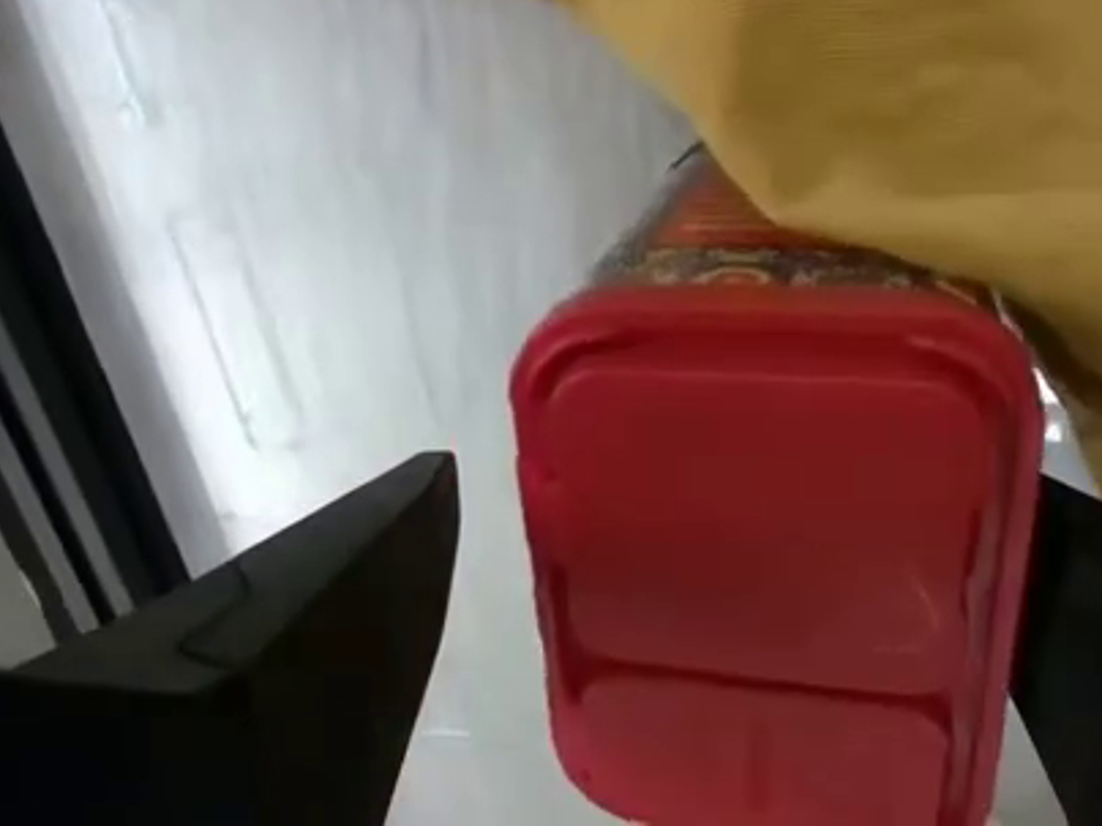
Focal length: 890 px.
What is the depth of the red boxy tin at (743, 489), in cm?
7.6
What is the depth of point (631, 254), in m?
0.086
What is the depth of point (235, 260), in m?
0.175
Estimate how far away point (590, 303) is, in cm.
7.5
